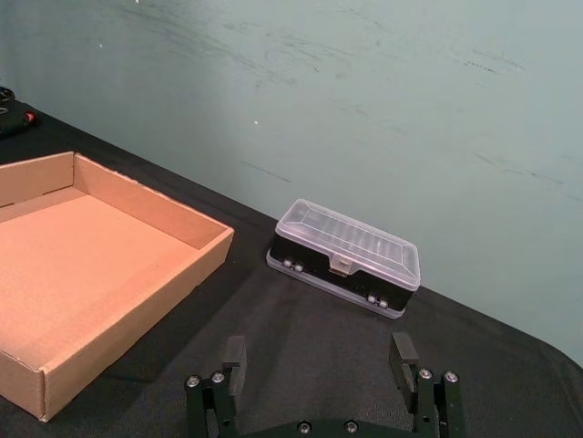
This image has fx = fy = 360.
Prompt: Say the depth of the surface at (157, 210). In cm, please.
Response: 36.9 cm, roughly.

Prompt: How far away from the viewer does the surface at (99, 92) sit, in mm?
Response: That's 839 mm.

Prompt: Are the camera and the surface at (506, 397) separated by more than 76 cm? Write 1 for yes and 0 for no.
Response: 0

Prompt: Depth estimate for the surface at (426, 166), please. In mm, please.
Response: Its depth is about 648 mm.

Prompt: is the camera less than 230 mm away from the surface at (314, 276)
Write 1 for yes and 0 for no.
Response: 0

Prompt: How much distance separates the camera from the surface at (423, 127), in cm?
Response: It's roughly 62.8 cm from the lens.

